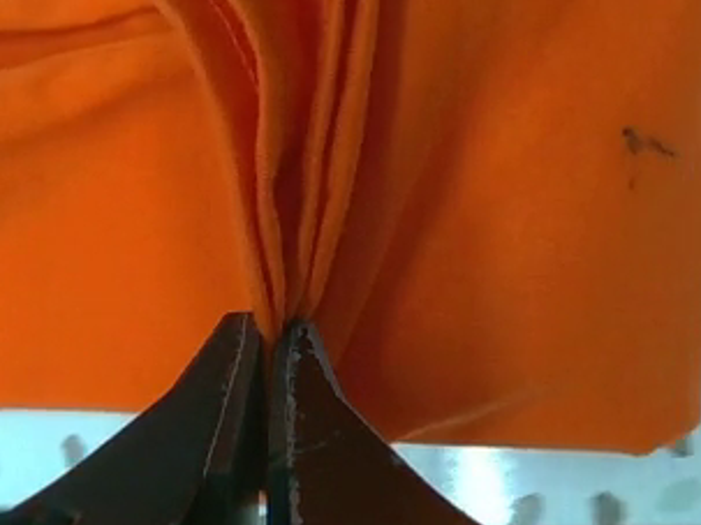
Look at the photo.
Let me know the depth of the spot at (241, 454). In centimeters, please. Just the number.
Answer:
9.5
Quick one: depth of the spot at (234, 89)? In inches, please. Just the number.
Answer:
6.0
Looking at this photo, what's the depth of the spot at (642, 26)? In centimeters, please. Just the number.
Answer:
18.0
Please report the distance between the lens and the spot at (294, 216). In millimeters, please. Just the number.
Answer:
151
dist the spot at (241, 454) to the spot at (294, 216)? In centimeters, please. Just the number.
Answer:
6.2
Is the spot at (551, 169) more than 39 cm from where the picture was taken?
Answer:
No
